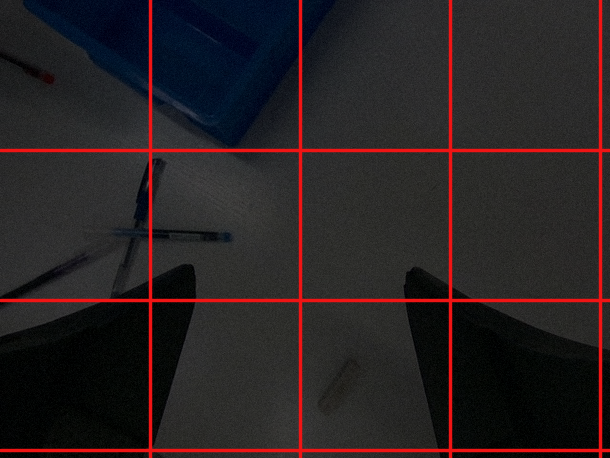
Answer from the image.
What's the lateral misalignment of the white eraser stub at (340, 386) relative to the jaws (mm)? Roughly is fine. 32 mm to the right.
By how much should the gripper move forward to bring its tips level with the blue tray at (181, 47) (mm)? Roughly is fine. 309 mm.
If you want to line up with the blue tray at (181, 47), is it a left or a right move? Left.
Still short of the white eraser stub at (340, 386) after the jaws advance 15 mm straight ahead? Yes.
